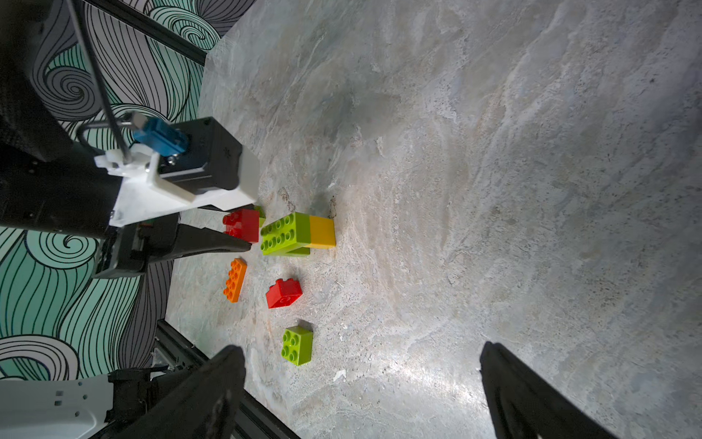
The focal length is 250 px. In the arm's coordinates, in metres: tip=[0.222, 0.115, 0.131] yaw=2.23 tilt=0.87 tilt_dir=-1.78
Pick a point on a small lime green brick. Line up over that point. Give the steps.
Small lime green brick: at (296, 352)
Where the gripper would land: (459, 308)
Error right in the image ≈ -0.181 m
Error up in the image ≈ -0.066 m
Image right, in the arm's axes = (cos(yaw), sin(yaw)) = (cos(2.23), sin(2.23)) = (-0.612, 0.790)
Image up, in the arm's axes = (-sin(yaw), cos(yaw)) = (-0.790, -0.612)
Move = error right · image right + error up · image up = -0.181 · (-0.612, 0.790) + (-0.066) · (-0.790, -0.612) = (0.163, -0.103) m
Goal = tip + move = (0.222, 0.115) + (0.163, -0.103) = (0.385, 0.012) m
Length of the move = √(0.163² + (-0.103)²) = 0.193 m
Already lined up (within 0.02 m)? 0.193 ≥ 0.02, so no
